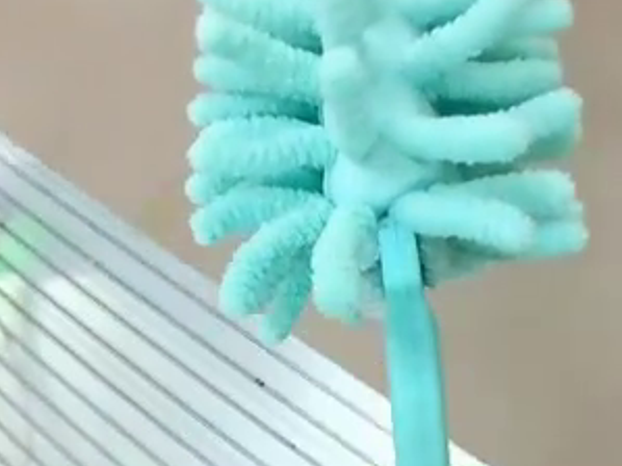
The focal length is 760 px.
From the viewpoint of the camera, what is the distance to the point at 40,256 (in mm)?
741

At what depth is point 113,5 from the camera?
1.905ft

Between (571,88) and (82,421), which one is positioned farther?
(82,421)

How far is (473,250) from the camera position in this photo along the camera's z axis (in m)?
0.152

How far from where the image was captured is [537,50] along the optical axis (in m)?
0.150

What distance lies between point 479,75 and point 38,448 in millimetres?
673

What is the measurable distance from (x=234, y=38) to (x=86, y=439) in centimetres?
60.8

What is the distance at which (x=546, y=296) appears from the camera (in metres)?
0.431

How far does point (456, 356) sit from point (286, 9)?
33.1 cm

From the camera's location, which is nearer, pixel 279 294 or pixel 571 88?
pixel 279 294

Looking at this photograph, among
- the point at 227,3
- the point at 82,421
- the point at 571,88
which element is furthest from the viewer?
the point at 82,421

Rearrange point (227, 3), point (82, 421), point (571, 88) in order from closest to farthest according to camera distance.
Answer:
1. point (227, 3)
2. point (571, 88)
3. point (82, 421)

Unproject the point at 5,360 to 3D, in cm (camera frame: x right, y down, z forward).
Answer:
(-31.7, 12.6, 73.1)

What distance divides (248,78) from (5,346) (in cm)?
67.3

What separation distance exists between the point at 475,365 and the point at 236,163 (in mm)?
318

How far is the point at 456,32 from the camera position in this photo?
14.1cm

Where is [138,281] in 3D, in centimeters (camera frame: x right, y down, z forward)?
(-16.0, 4.3, 69.0)

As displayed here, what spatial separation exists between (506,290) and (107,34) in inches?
14.38

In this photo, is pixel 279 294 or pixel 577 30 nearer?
pixel 279 294

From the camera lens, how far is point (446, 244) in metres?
0.151

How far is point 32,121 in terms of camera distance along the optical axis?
0.592 meters

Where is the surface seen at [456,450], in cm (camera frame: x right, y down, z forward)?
(8.7, 12.8, 43.1)

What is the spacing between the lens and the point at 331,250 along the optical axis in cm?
14.7
